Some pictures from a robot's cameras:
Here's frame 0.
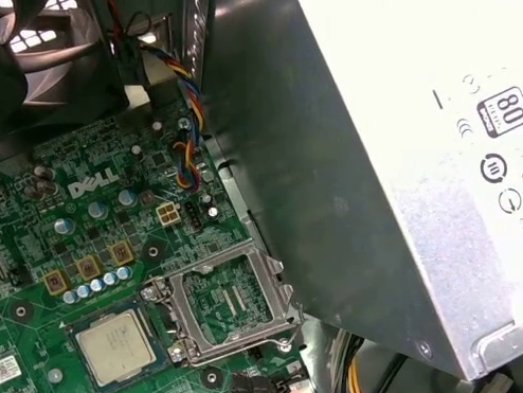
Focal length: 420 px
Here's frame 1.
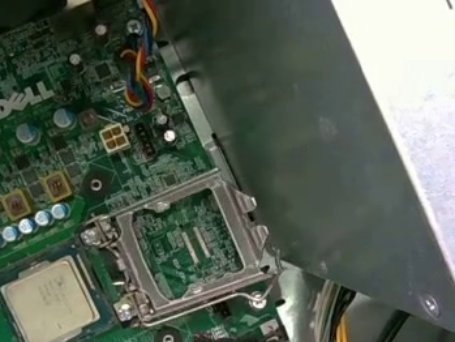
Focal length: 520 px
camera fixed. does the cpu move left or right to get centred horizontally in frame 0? right
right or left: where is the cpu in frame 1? left
